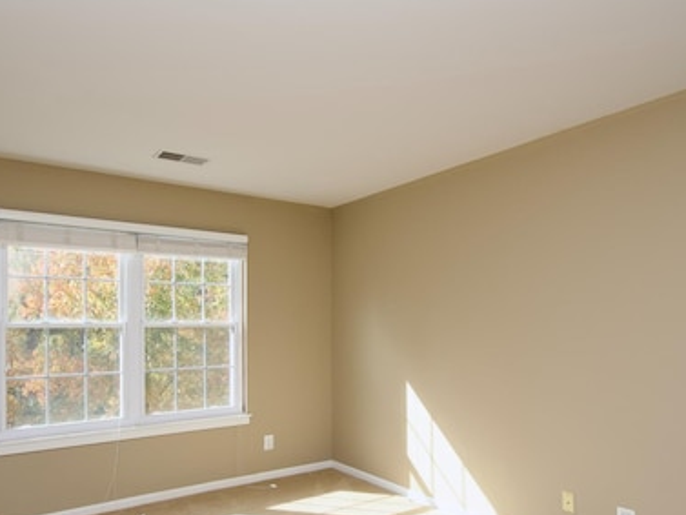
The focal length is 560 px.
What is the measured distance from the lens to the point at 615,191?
9.93ft

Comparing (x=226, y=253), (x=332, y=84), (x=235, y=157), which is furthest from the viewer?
(x=226, y=253)

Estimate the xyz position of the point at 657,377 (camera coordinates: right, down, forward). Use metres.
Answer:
(1.57, 0.61, 2.79)

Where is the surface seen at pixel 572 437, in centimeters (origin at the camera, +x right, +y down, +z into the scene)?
(130, 103, 312)

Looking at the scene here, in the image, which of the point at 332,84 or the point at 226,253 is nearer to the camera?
the point at 332,84

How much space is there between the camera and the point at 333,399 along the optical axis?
501cm

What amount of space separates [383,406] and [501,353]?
1293 mm

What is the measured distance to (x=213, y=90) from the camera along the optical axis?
2.65 m

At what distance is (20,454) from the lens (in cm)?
347

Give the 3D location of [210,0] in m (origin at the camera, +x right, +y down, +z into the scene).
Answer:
(-0.45, -0.86, 1.95)

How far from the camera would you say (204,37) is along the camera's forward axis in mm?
2192

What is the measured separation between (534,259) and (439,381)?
114cm

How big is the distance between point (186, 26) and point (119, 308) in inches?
98.9

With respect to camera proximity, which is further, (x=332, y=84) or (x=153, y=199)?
(x=153, y=199)

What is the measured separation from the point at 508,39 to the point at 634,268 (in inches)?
55.6

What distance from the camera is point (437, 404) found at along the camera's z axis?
13.0 ft

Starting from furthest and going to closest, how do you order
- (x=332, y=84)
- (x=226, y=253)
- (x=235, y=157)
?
(x=226, y=253)
(x=235, y=157)
(x=332, y=84)

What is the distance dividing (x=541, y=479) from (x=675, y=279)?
1380 mm

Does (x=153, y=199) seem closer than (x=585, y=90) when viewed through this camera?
No

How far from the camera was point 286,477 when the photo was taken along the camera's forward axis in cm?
460

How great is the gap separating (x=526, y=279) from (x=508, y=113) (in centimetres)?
102

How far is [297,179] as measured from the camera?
4214 mm

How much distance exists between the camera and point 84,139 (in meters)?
3.28
